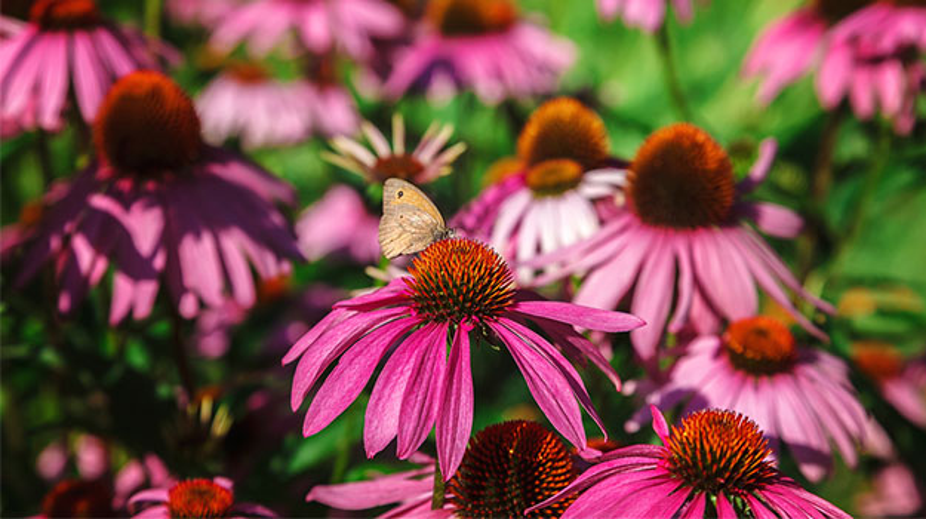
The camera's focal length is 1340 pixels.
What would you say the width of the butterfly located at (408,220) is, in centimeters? 2.2cm
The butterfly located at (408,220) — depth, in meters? 0.386m
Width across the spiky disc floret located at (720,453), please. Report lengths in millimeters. 29mm
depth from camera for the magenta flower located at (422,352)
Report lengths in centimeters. 34.9cm
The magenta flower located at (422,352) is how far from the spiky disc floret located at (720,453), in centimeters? 8.0cm
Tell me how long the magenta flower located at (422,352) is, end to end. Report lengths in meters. 0.092m
